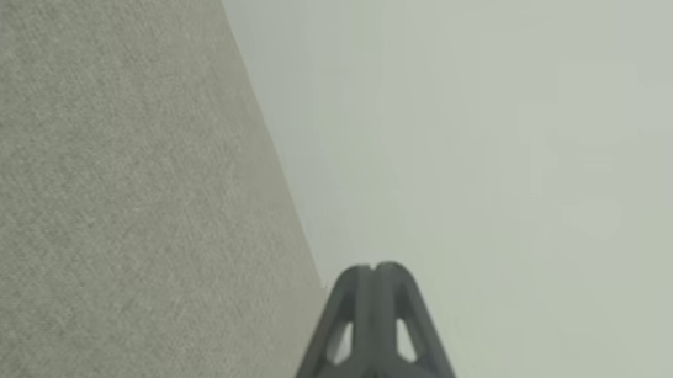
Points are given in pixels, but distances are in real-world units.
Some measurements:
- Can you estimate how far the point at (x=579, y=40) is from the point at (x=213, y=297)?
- 45.8 cm
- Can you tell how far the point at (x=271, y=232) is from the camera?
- 41.7 cm
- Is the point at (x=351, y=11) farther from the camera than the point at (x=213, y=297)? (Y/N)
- Y
